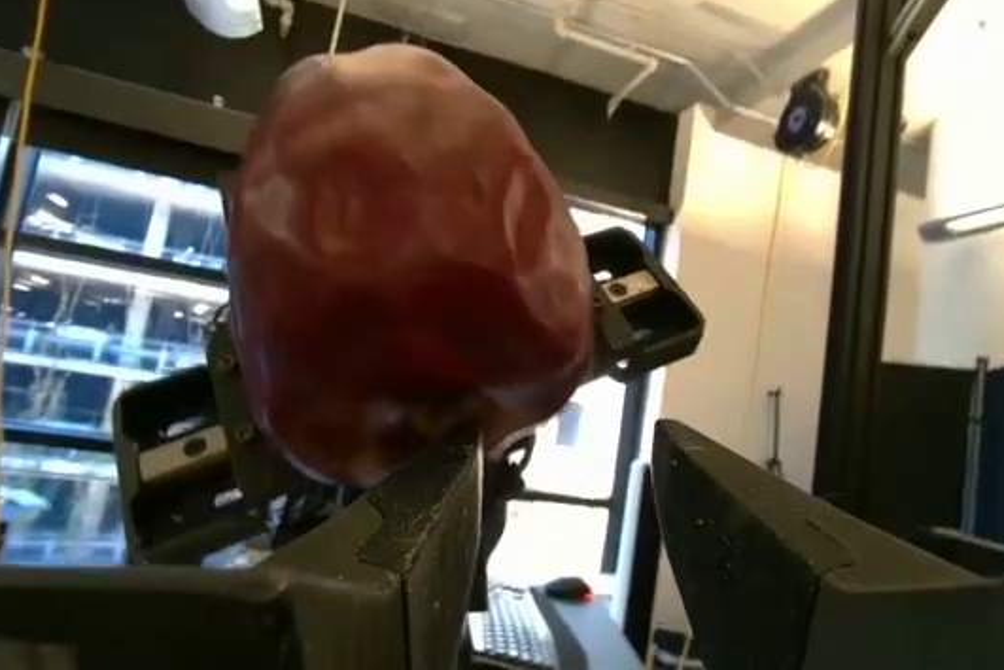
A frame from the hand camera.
### Tell me how wide the fruit at <401, 282> is. I need it in centimeters. A rough figure will do. Use a full sentence.
The real width of the fruit at <401, 282> is roughly 6 cm.

### distance from camera to the fruit at <401, 282>? I need it in centimeters. A rough figure will do. Use a full sentence.
From the look of it, the fruit at <401, 282> is 9 cm from the camera.

